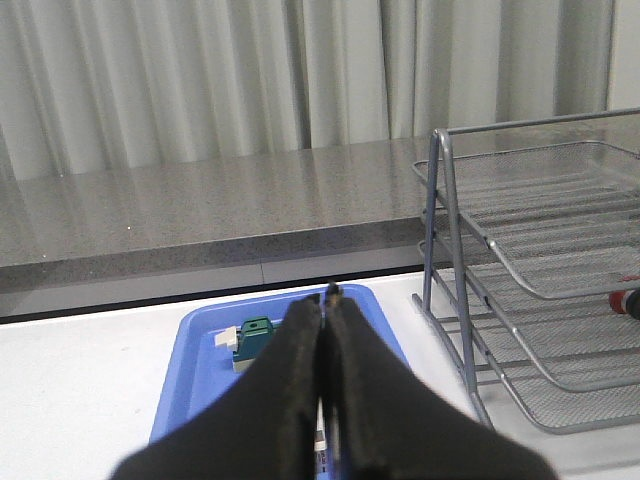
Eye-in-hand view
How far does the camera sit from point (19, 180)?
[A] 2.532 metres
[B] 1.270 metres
[B]
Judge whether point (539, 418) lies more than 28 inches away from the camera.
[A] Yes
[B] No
[B]
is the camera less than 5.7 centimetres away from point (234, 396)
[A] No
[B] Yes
[A]
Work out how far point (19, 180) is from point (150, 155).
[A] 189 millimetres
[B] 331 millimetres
[B]
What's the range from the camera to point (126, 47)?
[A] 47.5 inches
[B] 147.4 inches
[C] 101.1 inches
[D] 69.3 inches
[A]
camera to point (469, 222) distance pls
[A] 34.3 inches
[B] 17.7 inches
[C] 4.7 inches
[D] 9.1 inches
[B]
